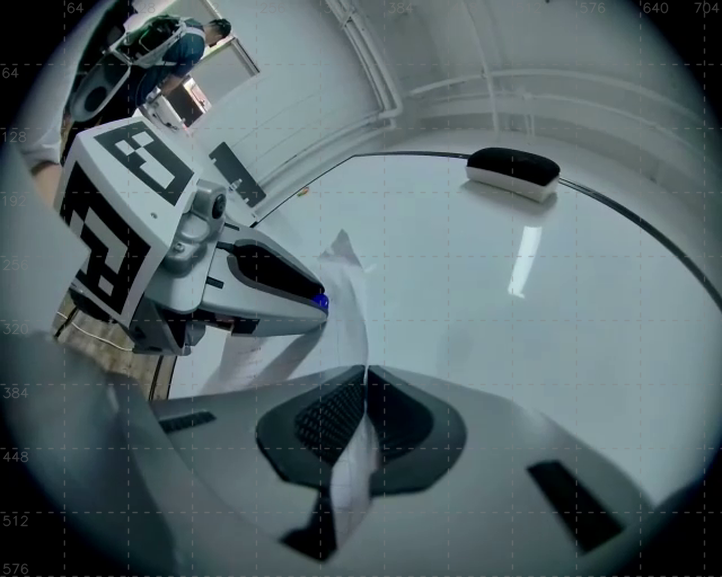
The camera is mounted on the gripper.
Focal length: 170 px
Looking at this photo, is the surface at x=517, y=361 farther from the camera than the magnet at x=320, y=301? nope
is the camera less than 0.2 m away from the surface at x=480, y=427 yep
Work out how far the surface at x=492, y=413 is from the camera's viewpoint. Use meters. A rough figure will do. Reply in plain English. 0.08 m, roughly.
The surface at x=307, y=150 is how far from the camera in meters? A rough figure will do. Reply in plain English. It's roughly 1.47 m from the lens.
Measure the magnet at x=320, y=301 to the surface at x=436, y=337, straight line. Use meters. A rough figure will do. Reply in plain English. Close to 0.11 m.
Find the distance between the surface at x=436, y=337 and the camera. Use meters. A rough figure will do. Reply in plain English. It's about 0.11 m away.
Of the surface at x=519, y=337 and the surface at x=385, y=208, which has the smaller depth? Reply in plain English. The surface at x=519, y=337, it seems.
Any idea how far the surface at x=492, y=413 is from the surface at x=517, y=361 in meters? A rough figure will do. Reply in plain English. That's roughly 0.04 m.
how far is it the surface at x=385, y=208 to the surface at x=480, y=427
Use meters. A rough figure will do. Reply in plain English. 0.27 m
